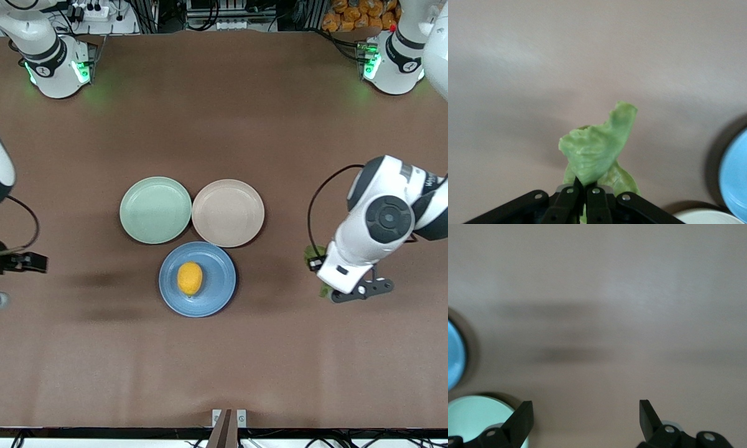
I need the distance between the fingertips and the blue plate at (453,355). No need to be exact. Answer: The blue plate at (453,355) is 36 cm away.
